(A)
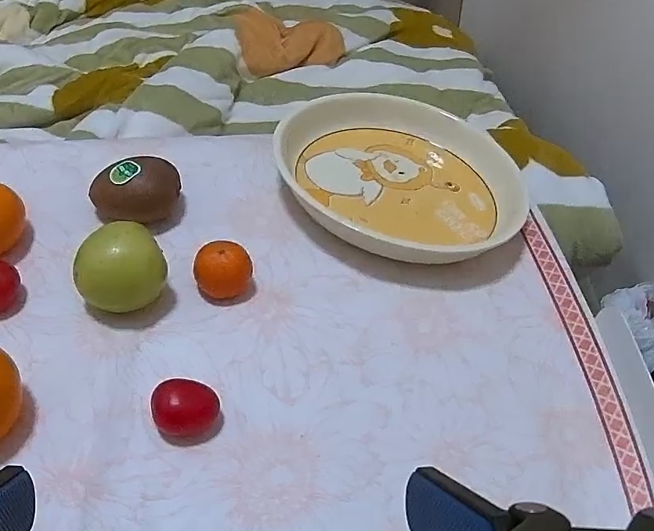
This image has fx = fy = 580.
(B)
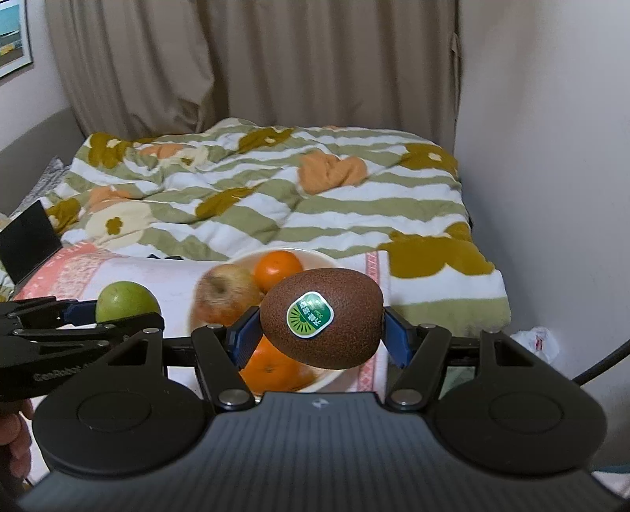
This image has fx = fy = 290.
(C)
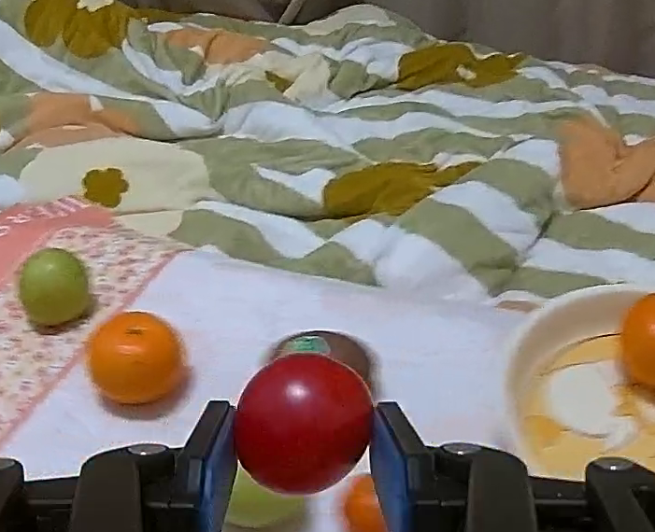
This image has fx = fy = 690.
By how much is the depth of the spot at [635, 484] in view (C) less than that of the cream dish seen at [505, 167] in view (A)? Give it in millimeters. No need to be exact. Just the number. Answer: 380
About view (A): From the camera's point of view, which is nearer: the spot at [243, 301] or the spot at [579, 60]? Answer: spot at [243, 301]
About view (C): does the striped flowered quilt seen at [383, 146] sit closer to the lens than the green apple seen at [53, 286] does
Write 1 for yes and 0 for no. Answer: 0
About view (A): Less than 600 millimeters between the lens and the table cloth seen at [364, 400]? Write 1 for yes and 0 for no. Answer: 1
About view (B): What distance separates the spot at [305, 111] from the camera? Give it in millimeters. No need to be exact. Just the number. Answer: 1330
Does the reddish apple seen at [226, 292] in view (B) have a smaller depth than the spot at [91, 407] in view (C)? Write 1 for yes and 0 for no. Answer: 1
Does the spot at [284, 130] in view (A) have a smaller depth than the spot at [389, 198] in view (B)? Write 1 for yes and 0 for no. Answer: 1
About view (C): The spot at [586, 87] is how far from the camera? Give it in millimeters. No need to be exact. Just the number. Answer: 1185
